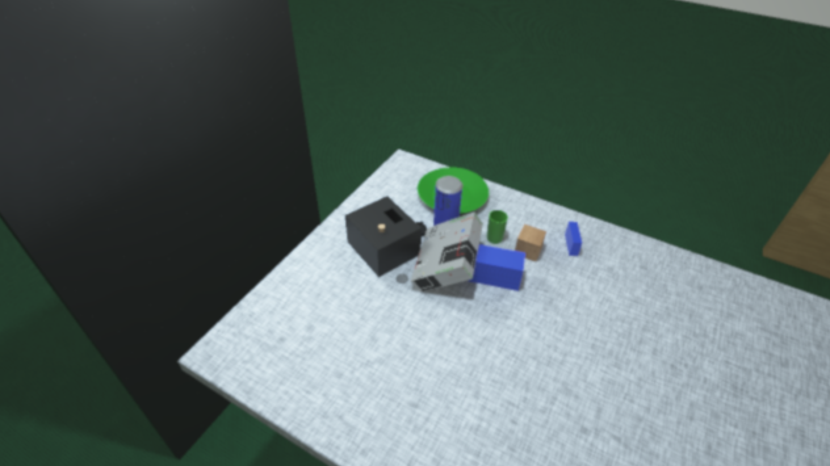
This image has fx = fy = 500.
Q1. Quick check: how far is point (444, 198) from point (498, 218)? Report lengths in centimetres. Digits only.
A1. 14.1

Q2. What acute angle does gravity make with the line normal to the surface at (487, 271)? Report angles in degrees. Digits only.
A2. 89

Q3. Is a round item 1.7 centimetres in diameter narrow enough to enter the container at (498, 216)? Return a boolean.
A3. True

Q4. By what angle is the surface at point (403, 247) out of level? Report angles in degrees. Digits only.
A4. 90

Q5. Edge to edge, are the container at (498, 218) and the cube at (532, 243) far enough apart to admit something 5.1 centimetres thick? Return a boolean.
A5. False

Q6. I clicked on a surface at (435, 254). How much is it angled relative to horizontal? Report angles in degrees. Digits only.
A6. 36

